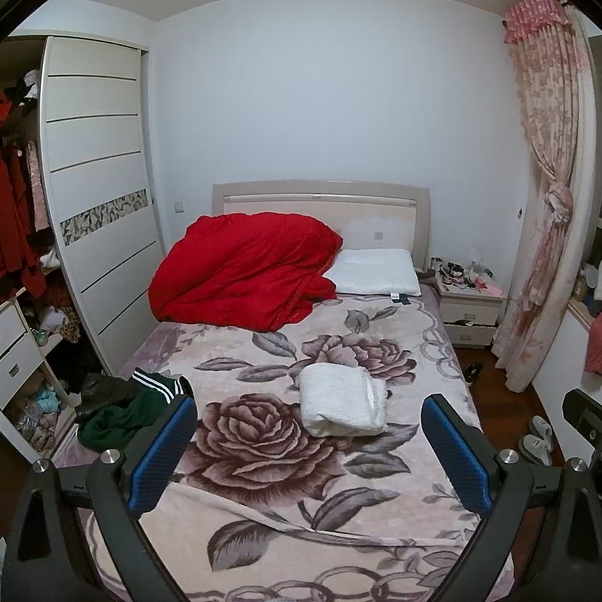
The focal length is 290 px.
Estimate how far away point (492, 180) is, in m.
1.52
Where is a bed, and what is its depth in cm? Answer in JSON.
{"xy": [259, 468], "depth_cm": 69.8}
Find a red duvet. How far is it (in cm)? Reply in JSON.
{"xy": [245, 273], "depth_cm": 136.0}
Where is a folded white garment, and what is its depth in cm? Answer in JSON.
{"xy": [342, 406], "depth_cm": 84.6}
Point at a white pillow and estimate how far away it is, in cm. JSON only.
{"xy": [375, 271], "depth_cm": 155.0}
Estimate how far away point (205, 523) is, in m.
0.54
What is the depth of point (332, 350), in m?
1.13
